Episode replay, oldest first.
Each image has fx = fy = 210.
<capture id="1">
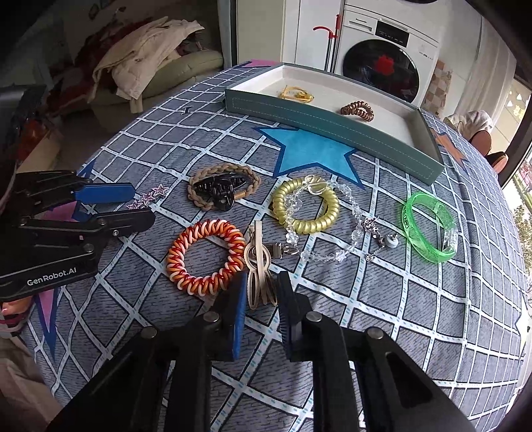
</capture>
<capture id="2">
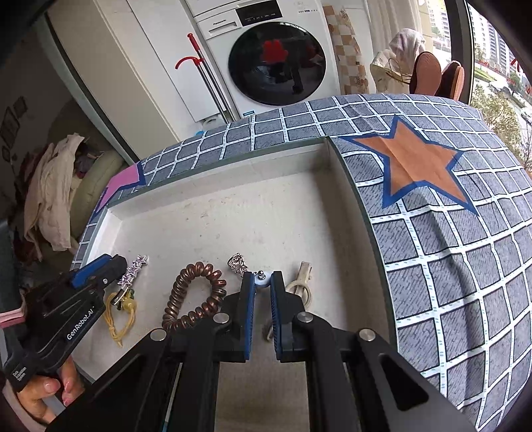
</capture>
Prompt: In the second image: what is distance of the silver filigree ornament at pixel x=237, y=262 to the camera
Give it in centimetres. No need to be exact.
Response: 15 cm

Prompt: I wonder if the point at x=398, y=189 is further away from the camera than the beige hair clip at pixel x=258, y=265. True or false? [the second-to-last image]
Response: True

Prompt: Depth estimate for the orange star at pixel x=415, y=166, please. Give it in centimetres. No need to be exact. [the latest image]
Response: 15 cm

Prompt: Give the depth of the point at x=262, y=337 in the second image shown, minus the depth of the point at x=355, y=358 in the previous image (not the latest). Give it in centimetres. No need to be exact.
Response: 5 cm

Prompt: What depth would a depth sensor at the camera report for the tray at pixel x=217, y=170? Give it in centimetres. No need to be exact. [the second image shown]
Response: 18 cm

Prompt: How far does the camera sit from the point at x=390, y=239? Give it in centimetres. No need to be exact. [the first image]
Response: 14 cm

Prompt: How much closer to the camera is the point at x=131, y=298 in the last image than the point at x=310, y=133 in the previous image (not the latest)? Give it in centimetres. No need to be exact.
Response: 6 cm

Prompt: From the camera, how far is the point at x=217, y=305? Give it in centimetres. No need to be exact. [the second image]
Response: 13 cm

